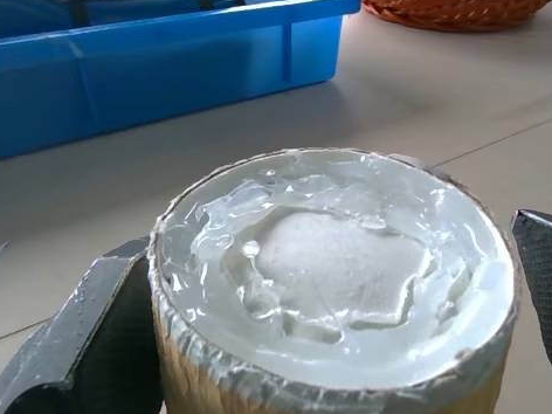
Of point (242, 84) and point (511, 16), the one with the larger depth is point (511, 16).
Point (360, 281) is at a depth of 6.8cm.
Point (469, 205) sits 7.5cm from the camera.
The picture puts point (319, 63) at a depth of 32.6cm.
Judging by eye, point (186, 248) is 7.1cm from the camera.
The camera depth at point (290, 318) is 6.3cm.
